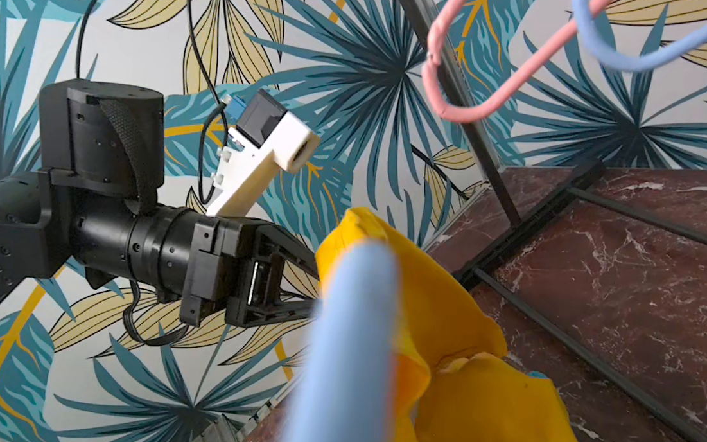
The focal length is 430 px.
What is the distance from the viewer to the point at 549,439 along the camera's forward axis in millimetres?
258

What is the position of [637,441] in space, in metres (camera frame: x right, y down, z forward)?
(0.260, 0.190, 0.389)

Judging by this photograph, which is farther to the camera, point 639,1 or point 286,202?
point 286,202

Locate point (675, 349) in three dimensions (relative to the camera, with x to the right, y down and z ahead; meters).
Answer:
(0.326, 0.123, 0.438)

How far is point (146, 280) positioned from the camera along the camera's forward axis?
29.6 centimetres

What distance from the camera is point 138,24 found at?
0.639m

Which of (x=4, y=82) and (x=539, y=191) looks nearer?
(x=4, y=82)

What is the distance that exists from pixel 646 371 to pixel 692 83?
1.220 ft

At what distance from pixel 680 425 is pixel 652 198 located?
345 millimetres

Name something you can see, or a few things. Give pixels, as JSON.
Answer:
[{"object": "light-blue hanger", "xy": [338, 417]}]

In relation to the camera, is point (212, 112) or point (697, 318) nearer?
point (697, 318)

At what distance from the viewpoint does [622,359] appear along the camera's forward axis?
0.458 metres

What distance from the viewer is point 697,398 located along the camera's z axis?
39.3 cm

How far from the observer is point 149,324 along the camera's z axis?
691 millimetres

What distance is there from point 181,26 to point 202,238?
519 mm

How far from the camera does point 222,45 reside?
697 millimetres

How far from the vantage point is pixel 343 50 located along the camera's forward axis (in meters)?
0.796

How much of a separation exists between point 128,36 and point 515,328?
2.162 feet
